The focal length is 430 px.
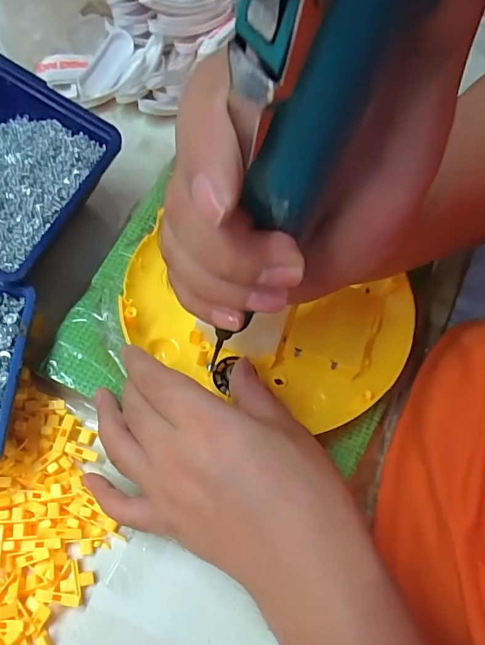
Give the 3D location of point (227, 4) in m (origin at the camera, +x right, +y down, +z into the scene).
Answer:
(-0.023, -0.251, 0.448)

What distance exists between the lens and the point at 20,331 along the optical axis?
0.246 m

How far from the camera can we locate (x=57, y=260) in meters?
0.322

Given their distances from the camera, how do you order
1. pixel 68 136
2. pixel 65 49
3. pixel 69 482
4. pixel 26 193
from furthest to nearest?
pixel 65 49 → pixel 68 136 → pixel 26 193 → pixel 69 482

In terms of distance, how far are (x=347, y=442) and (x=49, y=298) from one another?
0.754 feet

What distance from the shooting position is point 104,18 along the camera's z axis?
17.78 inches

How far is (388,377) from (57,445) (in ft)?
0.691

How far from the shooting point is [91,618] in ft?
0.663

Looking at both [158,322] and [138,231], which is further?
[138,231]

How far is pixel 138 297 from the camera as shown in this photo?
297 mm

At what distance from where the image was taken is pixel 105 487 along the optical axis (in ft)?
0.734

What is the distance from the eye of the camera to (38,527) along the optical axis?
0.215 meters

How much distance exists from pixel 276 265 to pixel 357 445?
16.7 cm

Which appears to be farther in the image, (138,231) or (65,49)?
(65,49)

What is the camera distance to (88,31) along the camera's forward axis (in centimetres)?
44.6

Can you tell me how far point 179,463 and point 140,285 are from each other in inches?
5.76

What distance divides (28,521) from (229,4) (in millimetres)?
446

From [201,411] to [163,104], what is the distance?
0.322 metres

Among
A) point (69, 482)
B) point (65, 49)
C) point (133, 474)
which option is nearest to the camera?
point (133, 474)

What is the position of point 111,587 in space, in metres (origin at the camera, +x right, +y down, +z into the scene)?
(-0.076, 0.156, 0.215)

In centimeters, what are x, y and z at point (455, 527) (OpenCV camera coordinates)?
(11.4, 11.4, 23.8)

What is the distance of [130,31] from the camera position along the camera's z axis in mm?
442

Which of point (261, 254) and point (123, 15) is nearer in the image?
point (261, 254)
